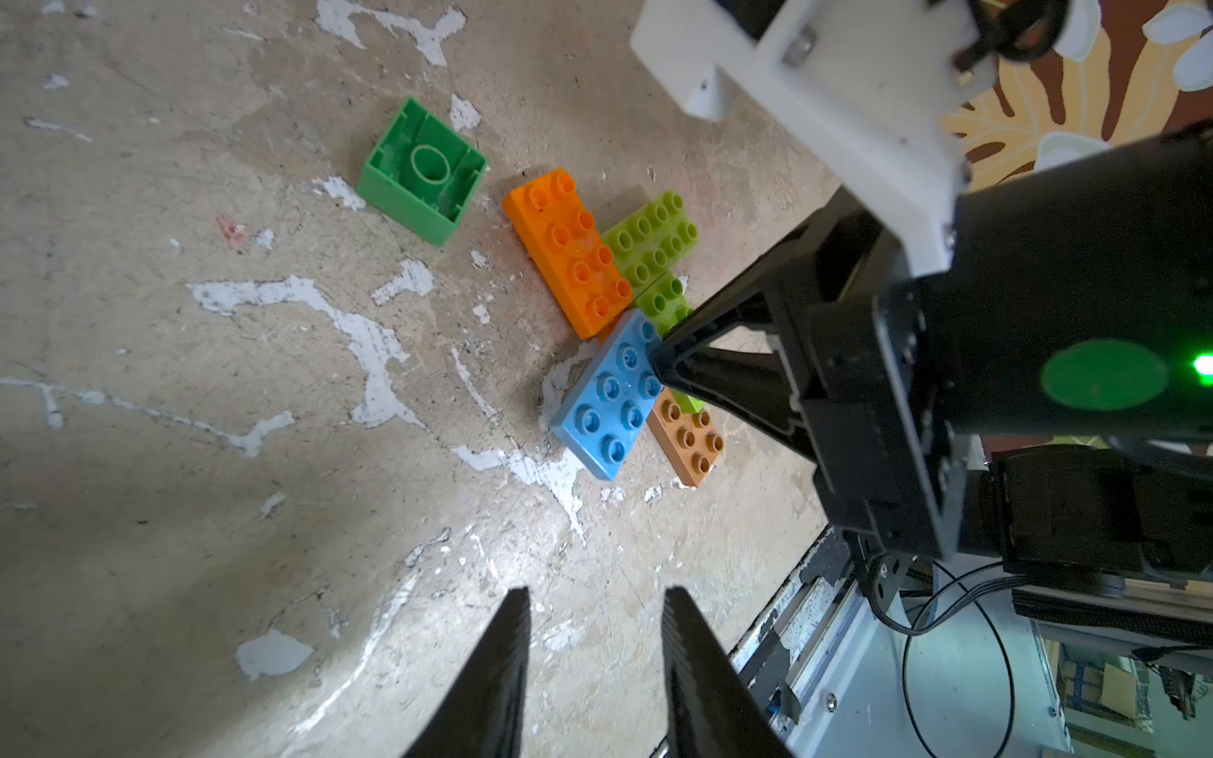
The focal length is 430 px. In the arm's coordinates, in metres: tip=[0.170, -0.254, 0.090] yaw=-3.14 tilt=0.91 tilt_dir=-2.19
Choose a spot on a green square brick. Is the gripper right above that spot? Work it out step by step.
Green square brick: at (423, 169)
Where the gripper would land: (470, 559)
Offset right in the picture ≈ -0.033 m
Offset up in the picture ≈ 0.128 m
Picture right, in the arm's axes = (cos(yaw), sin(yaw)) = (cos(-3.14), sin(-3.14)) = (-1.000, -0.002)
Picture up, in the arm's axes = (-sin(yaw), cos(yaw)) = (0.002, -1.000)
Move = offset right · picture right + offset up · picture up = -0.033 · (-1.000, -0.002) + 0.128 · (0.002, -1.000) = (0.033, -0.128) m
Target = tip + move = (0.170, -0.254) + (0.033, -0.128) = (0.203, -0.382) m
Length of the move = √(0.033² + (-0.128)²) = 0.132 m
Lined up (within 0.02 m)? 0.132 ≥ 0.02, so no
